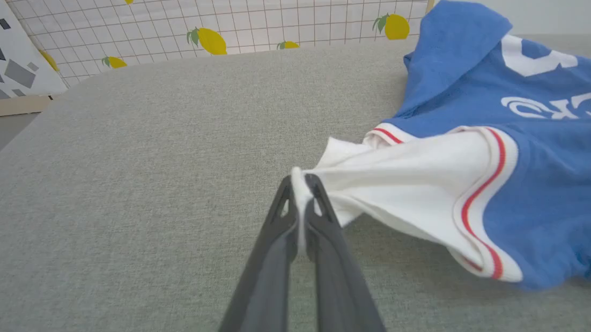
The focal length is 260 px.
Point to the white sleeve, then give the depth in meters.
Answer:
(399, 180), 0.124 meters

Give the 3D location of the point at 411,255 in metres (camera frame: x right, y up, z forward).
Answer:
(0.067, -0.052, 0.152)

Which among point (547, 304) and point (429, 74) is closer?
point (547, 304)

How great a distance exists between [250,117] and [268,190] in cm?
9.3

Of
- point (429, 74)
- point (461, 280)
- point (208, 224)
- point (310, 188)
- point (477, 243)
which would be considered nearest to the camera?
point (310, 188)

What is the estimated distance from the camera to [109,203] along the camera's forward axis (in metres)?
0.189

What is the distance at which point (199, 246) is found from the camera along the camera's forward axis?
0.533ft

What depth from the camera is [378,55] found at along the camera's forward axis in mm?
329

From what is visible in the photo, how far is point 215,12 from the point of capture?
768 mm

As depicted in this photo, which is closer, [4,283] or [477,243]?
[477,243]

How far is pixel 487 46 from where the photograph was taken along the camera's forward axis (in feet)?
0.680

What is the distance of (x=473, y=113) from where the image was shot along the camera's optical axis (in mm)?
186

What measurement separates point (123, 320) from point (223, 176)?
0.106m

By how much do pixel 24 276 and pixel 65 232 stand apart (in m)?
0.033

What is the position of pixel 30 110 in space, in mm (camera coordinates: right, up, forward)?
(-1069, 226, 982)

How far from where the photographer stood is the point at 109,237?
0.558 feet

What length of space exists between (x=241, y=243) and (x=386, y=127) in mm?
123

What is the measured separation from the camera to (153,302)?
143 millimetres
